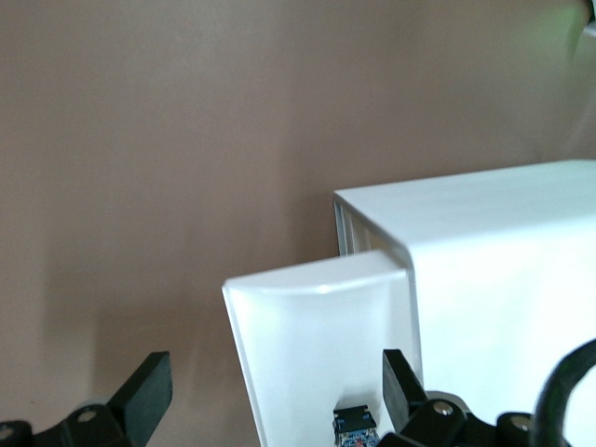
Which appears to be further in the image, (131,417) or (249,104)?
(249,104)

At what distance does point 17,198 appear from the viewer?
0.441 meters

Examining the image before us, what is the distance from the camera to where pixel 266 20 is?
0.445 m

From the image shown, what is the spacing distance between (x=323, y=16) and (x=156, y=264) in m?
0.390

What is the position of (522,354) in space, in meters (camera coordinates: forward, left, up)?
(0.325, -0.203, -0.118)

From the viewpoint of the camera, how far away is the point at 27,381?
0.486 m

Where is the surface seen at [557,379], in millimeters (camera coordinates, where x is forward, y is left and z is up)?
(139, -100, -60)

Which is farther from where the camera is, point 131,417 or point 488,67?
point 488,67

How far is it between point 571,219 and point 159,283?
471 mm

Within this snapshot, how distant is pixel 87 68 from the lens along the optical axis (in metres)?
0.425

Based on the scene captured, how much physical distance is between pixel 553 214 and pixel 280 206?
0.308 metres

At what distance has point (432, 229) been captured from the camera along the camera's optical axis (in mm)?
320

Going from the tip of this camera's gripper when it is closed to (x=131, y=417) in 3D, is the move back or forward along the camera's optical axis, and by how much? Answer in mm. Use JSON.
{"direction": "back", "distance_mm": 49}

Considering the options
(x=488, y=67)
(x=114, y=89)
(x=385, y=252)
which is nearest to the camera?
(x=385, y=252)

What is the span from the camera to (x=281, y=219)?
49.7 cm

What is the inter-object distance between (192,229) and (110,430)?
0.400 m

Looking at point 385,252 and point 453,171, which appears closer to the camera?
point 385,252

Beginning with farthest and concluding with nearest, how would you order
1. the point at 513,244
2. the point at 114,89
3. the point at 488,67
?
the point at 488,67 > the point at 114,89 > the point at 513,244

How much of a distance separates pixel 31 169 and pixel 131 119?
0.136 m

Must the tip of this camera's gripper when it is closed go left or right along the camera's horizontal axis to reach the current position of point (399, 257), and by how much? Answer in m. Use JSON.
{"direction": "right", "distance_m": 0.100}

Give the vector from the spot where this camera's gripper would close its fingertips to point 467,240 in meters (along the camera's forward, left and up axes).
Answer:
(0.132, -0.149, 0.047)

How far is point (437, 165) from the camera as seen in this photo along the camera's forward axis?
51.7 cm

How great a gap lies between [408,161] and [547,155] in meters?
0.224

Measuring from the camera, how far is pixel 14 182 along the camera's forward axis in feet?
1.433

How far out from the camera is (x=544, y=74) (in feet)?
1.693

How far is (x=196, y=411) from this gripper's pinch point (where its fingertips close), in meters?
0.451

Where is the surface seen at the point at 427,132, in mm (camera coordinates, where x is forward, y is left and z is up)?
(505, -180, 130)
